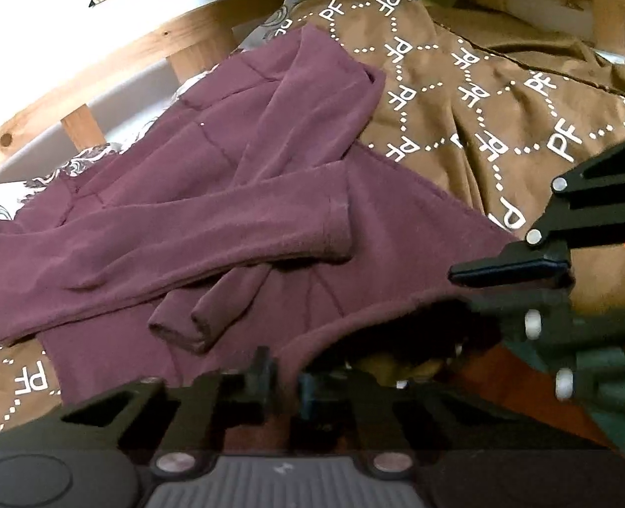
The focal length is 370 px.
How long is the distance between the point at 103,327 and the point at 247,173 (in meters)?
0.183

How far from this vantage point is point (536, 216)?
23.2cm

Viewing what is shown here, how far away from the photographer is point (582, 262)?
0.196 m

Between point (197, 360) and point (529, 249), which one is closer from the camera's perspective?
point (529, 249)

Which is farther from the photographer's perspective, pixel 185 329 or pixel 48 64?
pixel 48 64

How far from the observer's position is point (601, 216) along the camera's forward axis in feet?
0.364

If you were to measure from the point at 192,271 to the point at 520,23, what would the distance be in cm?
47.4

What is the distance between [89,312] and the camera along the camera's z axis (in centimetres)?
26.2

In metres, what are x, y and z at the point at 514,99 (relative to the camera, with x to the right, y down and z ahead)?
(0.185, -0.139, 0.277)

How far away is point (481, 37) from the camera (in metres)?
0.339

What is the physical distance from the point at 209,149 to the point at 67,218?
0.594 ft

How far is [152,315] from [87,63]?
1.359 ft

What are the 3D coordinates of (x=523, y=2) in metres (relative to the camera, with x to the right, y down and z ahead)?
(0.302, -0.351, 0.362)

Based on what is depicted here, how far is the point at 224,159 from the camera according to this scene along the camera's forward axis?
12.98 inches

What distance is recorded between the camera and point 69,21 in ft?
1.290

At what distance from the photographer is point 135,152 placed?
0.392m

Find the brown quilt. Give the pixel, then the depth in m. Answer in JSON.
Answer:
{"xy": [455, 83], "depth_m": 0.317}

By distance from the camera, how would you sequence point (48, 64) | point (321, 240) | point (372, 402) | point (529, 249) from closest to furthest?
point (372, 402), point (529, 249), point (321, 240), point (48, 64)
